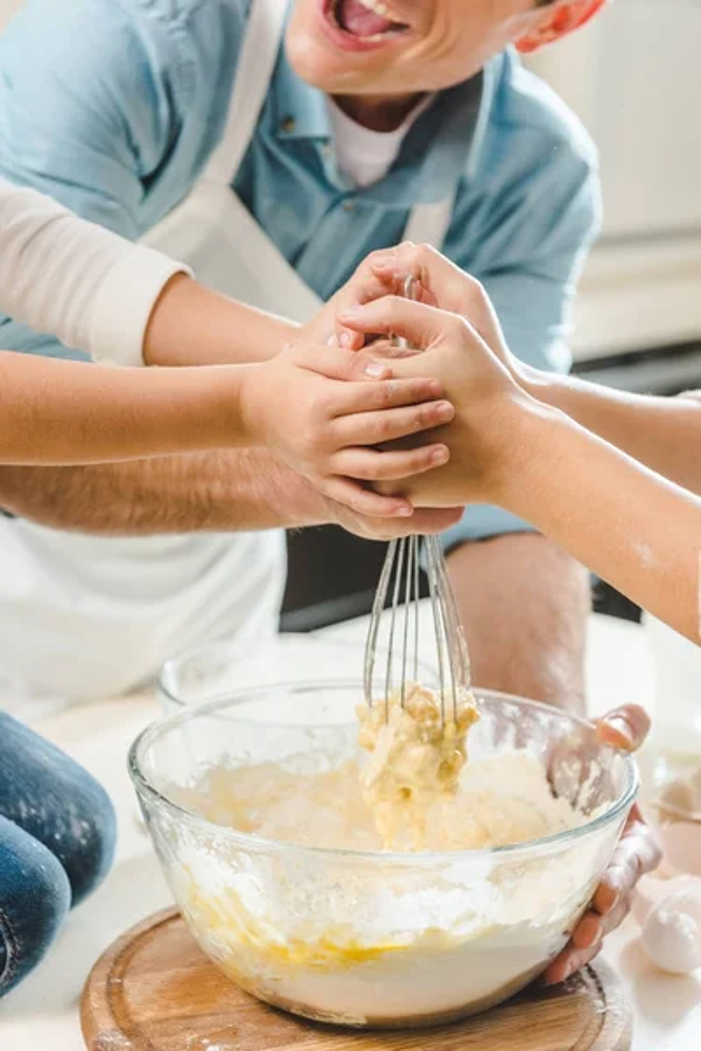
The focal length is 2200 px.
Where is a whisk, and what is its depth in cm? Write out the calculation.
Location: (407, 620)
Opposite edges: (407, 281), (446, 722)
Span in the image = √((446 - 407)² + (722 - 281)²) = 443 px
Real span ≈ 23.2 cm
Distance = focal length × real span / span in the image = 2200 × 23.2 / 443 = 115.2 cm
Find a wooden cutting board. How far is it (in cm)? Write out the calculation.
Location: (228, 1020)
Opposite edges: (86, 994), (628, 1025)
Span in the image = √((628 - 86)² + (1025 - 994)²) = 543 px
Real span ≈ 25.4 cm
Distance = focal length × real span / span in the image = 2200 × 25.4 / 543 = 102.9 cm
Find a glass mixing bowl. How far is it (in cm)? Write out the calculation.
Location: (375, 897)
Opposite edges: (155, 841), (593, 890)
Span in the image = √((593 - 155)² + (890 - 841)²) = 441 px
Real span ≈ 20.3 cm
Distance = focal length × real span / span in the image = 2200 × 20.3 / 441 = 101.3 cm
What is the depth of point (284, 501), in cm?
131.2
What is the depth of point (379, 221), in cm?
152.1
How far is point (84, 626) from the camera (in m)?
1.561
